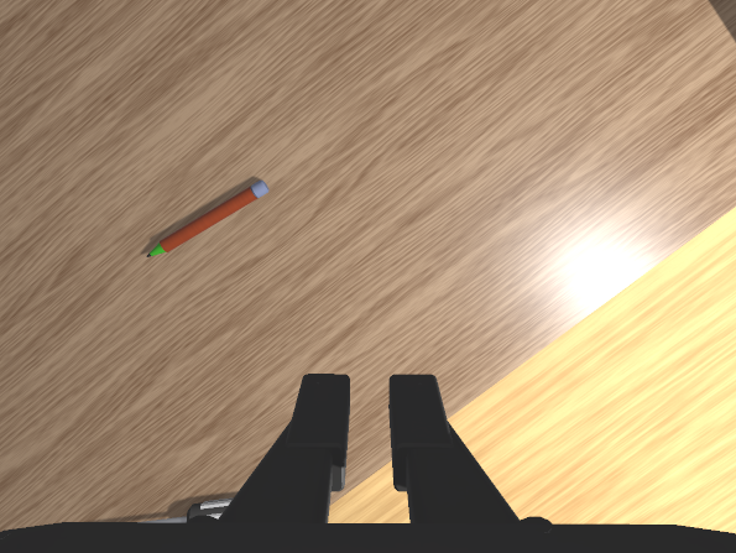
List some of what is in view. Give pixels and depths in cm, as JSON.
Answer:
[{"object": "pen", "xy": [210, 218], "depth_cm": 37.6}]

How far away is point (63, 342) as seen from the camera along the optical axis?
1.312 ft

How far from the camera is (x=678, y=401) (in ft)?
1.363

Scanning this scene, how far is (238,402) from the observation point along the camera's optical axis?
1.346ft

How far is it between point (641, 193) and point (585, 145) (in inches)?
1.87

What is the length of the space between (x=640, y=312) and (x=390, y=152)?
0.193 metres

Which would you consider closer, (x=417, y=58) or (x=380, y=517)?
(x=417, y=58)

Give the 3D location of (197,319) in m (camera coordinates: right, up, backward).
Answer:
(-0.110, -0.028, -0.398)

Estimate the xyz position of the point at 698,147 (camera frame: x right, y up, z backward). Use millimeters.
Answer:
(204, 80, -380)

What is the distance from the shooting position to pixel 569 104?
373mm

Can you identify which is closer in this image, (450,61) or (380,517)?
(450,61)

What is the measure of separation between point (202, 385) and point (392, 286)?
0.142 m

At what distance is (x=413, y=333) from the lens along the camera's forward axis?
1.319 ft

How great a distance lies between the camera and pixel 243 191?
37.5cm

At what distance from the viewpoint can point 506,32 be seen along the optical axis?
1.194 ft

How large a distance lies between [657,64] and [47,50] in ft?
1.190

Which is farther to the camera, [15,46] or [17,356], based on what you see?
[17,356]

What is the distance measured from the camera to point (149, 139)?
374mm
